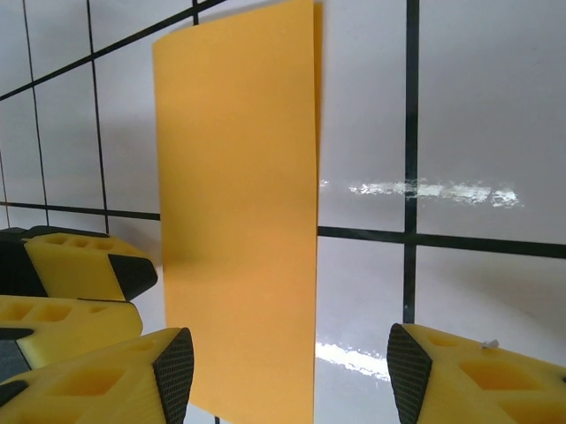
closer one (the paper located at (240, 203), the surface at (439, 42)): The surface at (439, 42)
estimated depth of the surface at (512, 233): 9.8 cm
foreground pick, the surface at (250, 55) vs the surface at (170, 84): The surface at (250, 55)
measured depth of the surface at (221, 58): 15.5 cm
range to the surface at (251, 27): 14.3 cm
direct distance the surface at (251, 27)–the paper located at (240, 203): 7.4 cm
